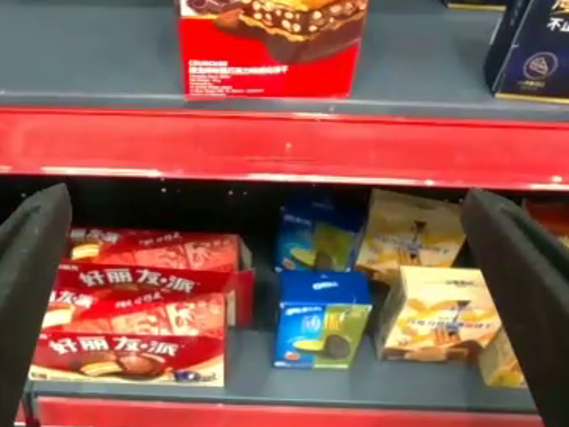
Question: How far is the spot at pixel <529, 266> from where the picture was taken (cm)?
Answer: 10.1 centimetres

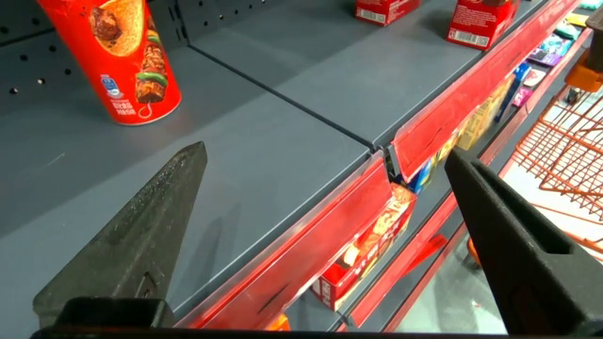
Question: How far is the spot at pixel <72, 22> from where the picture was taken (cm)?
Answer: 20.5 centimetres

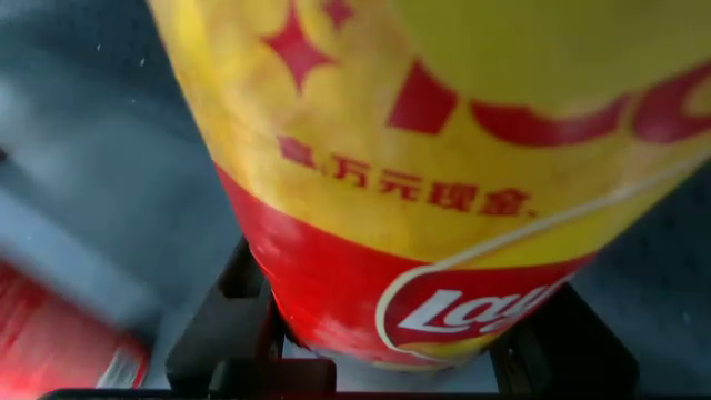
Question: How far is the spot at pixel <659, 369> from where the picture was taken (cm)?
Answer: 18.3 centimetres

